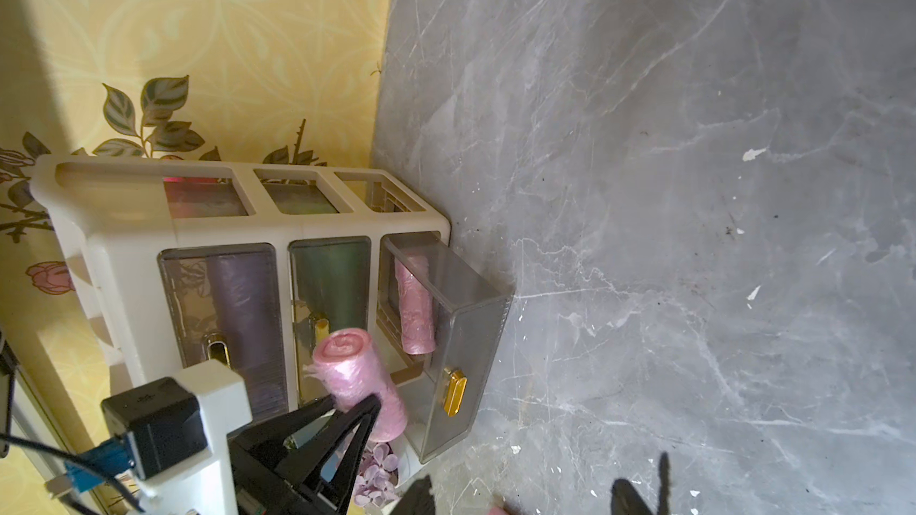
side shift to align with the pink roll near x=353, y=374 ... 11.1 cm left
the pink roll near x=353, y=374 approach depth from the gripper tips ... 13.5 cm
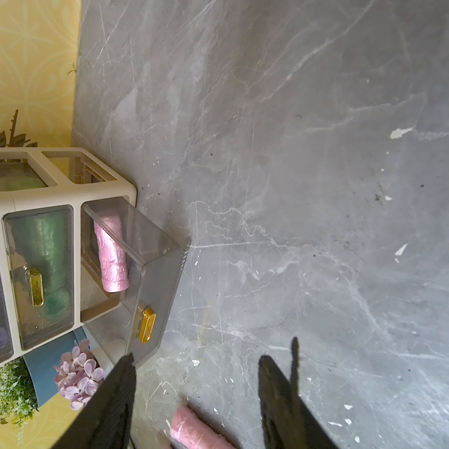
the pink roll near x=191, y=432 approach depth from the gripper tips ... 11.7 cm
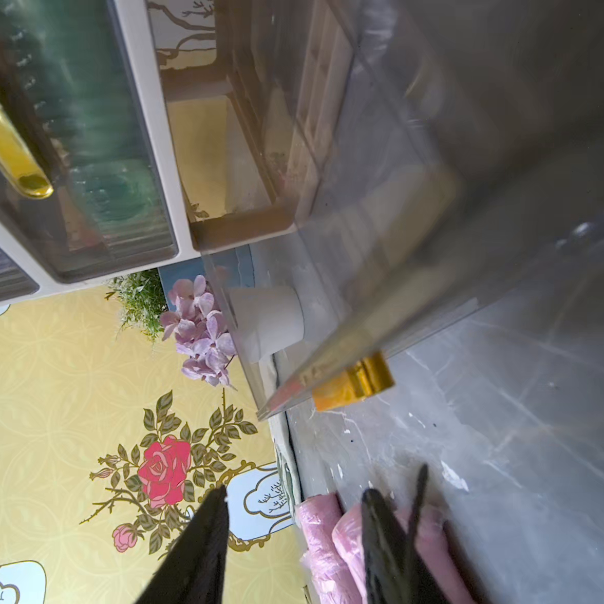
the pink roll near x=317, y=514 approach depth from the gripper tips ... 13.4 cm
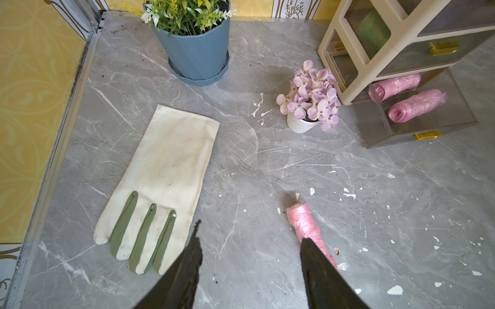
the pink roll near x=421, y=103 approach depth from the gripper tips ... 27.3 cm
